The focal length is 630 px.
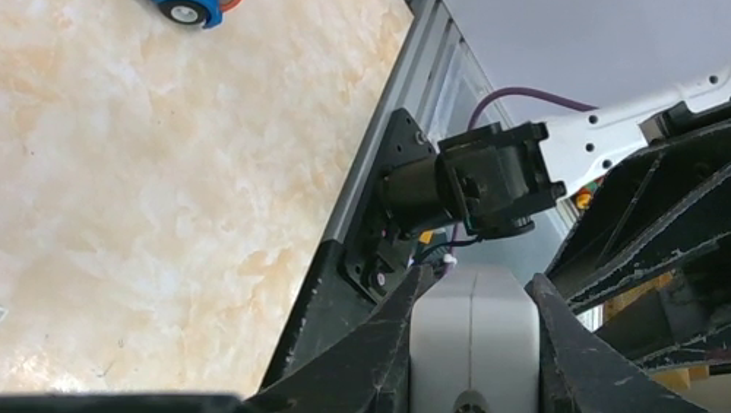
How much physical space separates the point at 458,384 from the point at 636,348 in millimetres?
112

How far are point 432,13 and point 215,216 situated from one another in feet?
1.384

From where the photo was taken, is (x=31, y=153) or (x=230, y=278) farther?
(x=230, y=278)

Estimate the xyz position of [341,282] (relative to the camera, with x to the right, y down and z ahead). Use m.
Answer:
(-0.016, 0.058, 0.492)

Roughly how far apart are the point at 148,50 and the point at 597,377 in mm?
376

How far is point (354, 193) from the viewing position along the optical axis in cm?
52.8

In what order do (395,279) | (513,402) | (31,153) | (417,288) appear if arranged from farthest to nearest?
(395,279) → (31,153) → (417,288) → (513,402)

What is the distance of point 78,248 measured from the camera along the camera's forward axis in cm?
34.0

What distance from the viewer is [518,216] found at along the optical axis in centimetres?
46.5

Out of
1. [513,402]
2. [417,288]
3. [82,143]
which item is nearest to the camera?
[513,402]

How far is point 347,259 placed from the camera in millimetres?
493

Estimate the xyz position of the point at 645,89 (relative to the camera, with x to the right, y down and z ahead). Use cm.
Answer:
(35.8, -15.1, 76.2)

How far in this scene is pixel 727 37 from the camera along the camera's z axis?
0.680 metres

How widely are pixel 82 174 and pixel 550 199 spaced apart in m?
0.301

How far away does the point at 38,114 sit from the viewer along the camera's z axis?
1.118ft

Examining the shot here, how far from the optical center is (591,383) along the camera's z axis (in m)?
0.079

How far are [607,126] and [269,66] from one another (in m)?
0.256

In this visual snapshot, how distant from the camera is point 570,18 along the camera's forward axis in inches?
28.39

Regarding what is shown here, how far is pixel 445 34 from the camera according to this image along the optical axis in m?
0.744

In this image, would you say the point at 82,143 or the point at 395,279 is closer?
the point at 82,143

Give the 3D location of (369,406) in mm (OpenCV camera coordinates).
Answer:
(1, 23, 73)

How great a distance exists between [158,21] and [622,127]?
1.061 ft

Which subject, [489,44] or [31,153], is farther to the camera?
[489,44]
